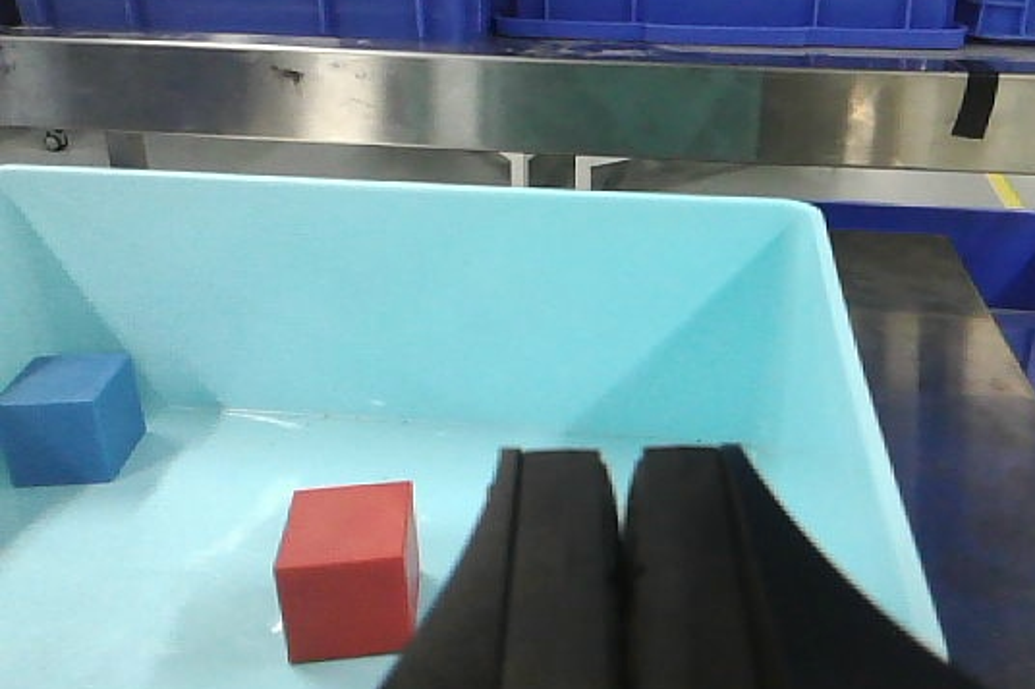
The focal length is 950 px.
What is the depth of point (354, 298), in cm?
36.4
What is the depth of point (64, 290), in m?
0.373
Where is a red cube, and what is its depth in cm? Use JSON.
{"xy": [348, 570], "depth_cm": 25.5}
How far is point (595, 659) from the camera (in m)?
0.076
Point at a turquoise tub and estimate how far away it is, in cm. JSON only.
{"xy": [580, 323], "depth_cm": 36.0}
